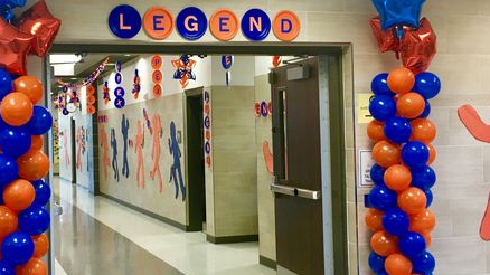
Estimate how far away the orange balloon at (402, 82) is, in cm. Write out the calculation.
Endpoints: (386, 80), (415, 80)
Real size ≈ 20.0 cm
Size in the image = 415 - 386 = 29 px
Focal length ≈ 660 px
Depth = focal length × real size / size in the image = 660 × 20.0 / 29 = 455.2 cm
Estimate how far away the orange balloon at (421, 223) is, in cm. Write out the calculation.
Endpoints: (425, 208), (425, 235)
Real size ≈ 19.0 cm
Size in the image = 235 - 208 = 27 px
Depth = focal length × real size / size in the image = 660 × 19.0 / 27 = 464.4 cm
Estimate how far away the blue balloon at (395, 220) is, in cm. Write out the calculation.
Endpoints: (395, 208), (395, 236)
Real size ≈ 19.8 cm
Size in the image = 236 - 208 = 28 px
Depth = focal length × real size / size in the image = 660 × 19.8 / 28 = 466.7 cm
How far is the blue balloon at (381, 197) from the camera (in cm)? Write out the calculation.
Endpoints: (366, 199), (397, 199)
Real size ≈ 21.7 cm
Size in the image = 397 - 366 = 31 px
Depth = focal length × real size / size in the image = 660 × 21.7 / 31 = 462.0 cm
